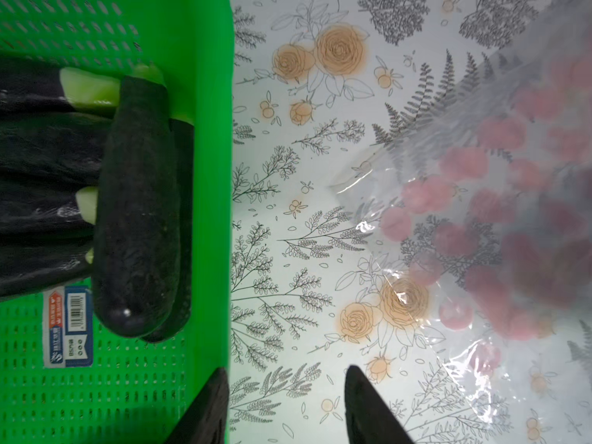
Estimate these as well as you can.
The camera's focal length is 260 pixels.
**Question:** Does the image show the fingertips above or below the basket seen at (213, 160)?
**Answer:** The fingertips appear below the basket seen at (213, 160) in the image.

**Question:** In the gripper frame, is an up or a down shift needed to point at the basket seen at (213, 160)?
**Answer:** In the gripper's own frame, pointing straight at the basket seen at (213, 160) requires the gripper to move up.

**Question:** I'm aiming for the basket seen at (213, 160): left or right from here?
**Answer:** From the hand's current position, the basket seen at (213, 160) is to the left.

